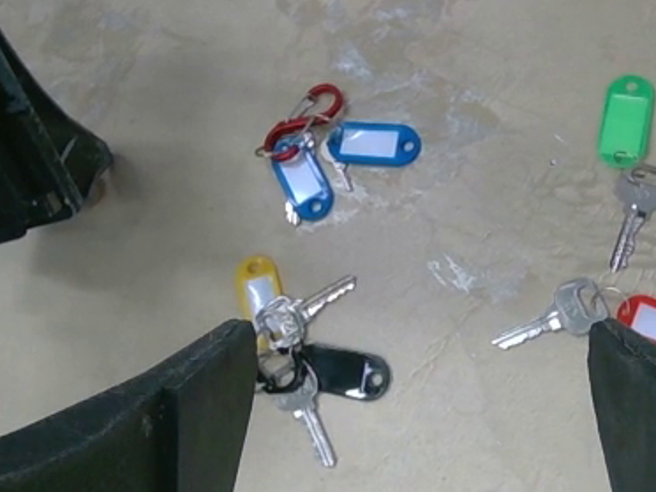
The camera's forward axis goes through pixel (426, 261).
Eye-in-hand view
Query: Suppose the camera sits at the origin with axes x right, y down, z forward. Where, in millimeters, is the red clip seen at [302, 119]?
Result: (-65, -75, 366)
